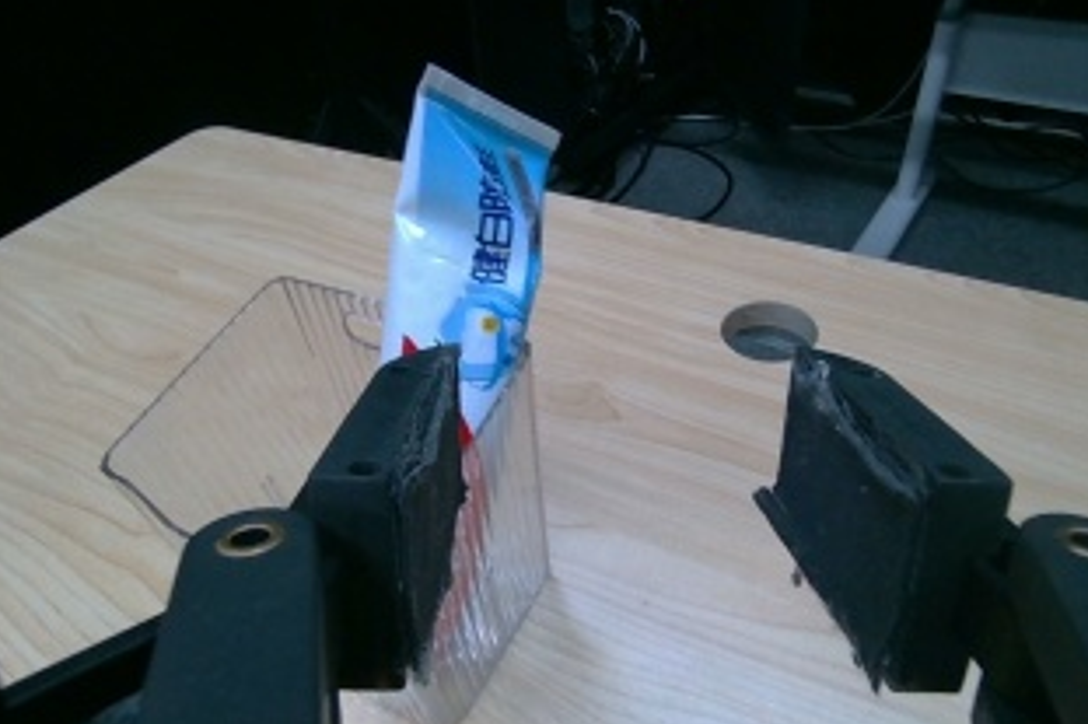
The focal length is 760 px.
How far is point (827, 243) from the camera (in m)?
1.48
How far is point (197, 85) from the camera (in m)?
1.13
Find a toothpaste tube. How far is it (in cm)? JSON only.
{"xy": [477, 152], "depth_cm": 21.3}
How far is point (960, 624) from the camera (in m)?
0.08
